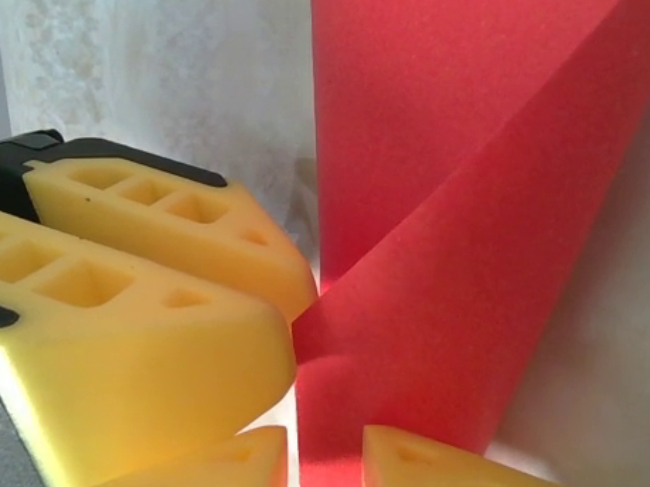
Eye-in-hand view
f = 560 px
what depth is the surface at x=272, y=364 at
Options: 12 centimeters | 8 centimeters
8 centimeters
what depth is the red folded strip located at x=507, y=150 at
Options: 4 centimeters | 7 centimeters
7 centimeters
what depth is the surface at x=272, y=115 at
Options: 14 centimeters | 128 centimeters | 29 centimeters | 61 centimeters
14 centimeters
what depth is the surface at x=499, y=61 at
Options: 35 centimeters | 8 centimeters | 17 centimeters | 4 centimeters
8 centimeters
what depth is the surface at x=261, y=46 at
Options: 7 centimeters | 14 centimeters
14 centimeters
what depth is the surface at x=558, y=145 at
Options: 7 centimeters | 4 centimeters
7 centimeters
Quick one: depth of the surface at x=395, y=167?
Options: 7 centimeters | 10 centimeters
10 centimeters
